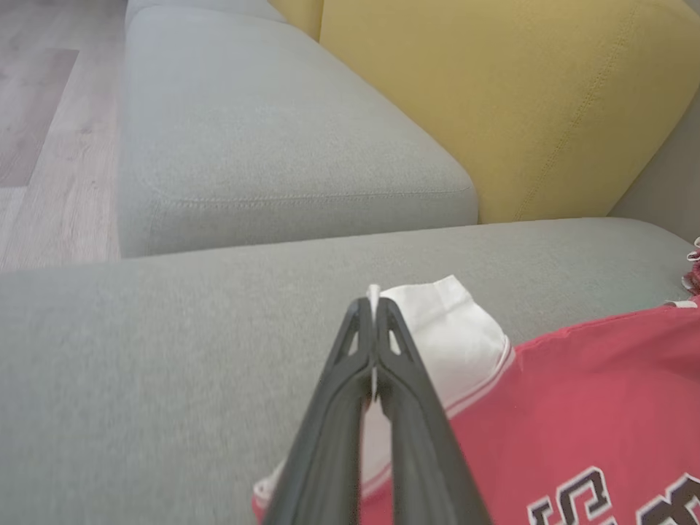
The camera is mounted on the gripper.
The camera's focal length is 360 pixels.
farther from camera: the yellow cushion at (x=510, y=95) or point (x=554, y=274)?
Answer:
the yellow cushion at (x=510, y=95)
